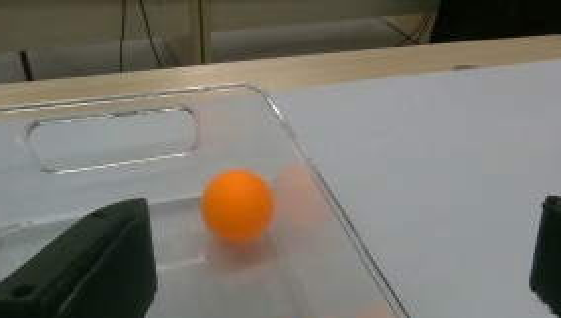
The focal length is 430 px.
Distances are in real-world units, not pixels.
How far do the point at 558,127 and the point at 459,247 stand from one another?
0.675 feet

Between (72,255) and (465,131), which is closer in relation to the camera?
(72,255)

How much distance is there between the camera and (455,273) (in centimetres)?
24.7

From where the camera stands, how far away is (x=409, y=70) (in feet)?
1.639

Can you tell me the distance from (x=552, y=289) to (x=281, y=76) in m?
0.403

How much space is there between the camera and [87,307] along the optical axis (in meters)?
0.066

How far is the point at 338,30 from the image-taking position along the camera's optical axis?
2.012 m

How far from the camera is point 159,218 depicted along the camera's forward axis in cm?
26.5

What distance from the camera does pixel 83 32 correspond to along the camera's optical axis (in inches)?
52.82

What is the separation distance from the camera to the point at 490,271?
0.249 metres

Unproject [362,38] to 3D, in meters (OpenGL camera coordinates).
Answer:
(0.387, 0.563, -2.039)

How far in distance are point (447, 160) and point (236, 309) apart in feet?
0.678

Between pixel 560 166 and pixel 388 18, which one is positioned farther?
pixel 388 18

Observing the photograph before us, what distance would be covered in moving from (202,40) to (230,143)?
1.295 meters

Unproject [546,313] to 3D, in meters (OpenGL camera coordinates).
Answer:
(0.150, -0.087, -0.228)

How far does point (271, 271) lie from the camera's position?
24.0 cm

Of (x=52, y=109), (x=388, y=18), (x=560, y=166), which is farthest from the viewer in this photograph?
(x=388, y=18)

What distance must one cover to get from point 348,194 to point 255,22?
4.409 ft

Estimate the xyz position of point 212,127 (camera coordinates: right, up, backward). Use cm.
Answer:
(-4.0, 1.8, -26.0)

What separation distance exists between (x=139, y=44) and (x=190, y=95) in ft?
5.268

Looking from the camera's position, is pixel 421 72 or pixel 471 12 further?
pixel 471 12

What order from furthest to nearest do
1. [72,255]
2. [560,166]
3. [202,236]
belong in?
1. [560,166]
2. [202,236]
3. [72,255]

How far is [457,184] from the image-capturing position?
31.1 cm
